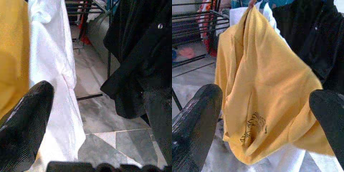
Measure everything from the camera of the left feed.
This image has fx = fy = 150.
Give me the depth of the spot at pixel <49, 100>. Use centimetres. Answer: The depth is 8.8 centimetres.
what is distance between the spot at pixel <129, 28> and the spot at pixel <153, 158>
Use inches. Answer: Around 29.4 inches, point to point.
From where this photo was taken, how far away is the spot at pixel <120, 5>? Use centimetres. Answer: It's about 40.0 centimetres away.
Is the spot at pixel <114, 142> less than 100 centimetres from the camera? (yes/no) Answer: Yes.
